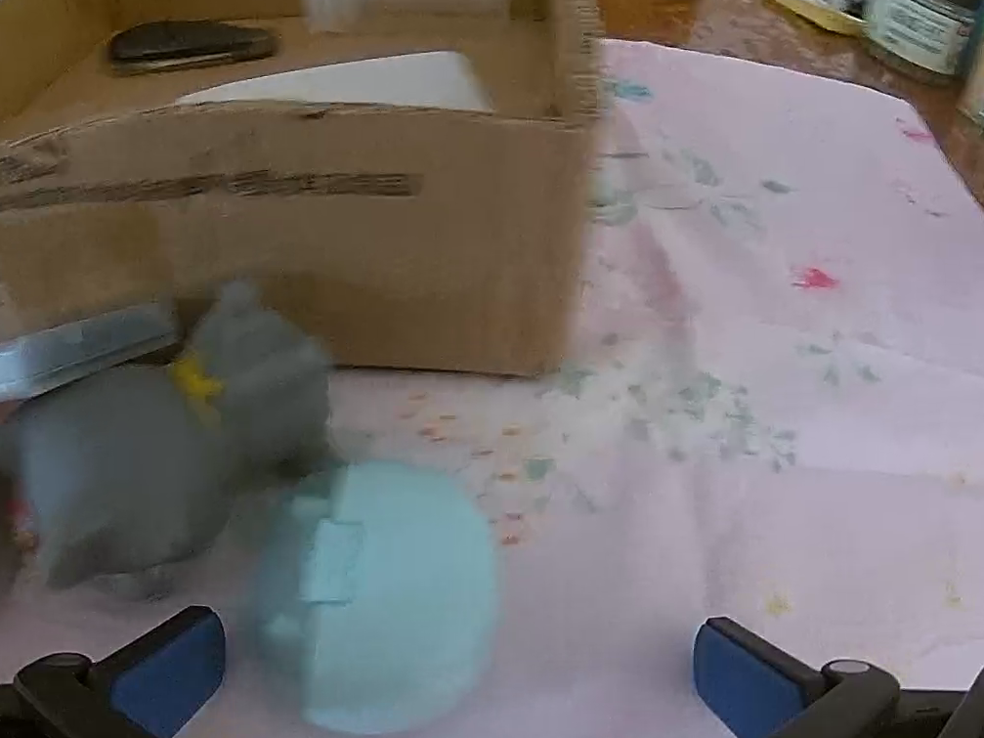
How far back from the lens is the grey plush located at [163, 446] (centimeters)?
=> 13.4
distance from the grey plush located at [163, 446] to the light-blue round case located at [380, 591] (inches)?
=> 2.0
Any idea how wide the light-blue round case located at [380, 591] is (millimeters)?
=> 49
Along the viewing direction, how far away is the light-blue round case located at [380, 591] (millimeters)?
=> 134
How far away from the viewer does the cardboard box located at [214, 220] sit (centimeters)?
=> 14.8
